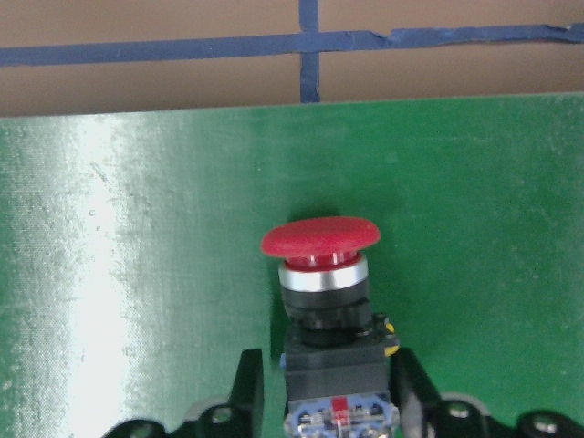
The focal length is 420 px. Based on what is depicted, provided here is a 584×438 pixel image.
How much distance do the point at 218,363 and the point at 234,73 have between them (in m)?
0.144

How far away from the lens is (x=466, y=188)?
0.515 feet

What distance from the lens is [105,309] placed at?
166 millimetres

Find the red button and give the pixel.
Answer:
[320, 240]

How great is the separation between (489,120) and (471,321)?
75 mm

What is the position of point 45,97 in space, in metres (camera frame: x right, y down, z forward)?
(-0.133, -0.065, 0.225)

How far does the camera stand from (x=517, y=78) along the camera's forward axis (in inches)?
8.56

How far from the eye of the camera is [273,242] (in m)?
0.144

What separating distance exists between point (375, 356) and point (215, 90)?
0.156 m

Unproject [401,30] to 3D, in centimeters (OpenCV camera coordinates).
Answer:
(5.5, -9.6, 21.6)

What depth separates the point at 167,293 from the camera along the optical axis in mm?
165

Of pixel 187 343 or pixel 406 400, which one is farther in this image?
pixel 187 343

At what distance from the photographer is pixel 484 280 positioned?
6.31 inches

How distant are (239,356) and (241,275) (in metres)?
0.032

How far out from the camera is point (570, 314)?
0.526 feet

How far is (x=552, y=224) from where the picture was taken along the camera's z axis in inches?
6.21

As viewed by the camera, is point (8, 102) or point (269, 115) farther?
point (8, 102)

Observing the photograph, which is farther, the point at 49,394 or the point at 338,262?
the point at 49,394
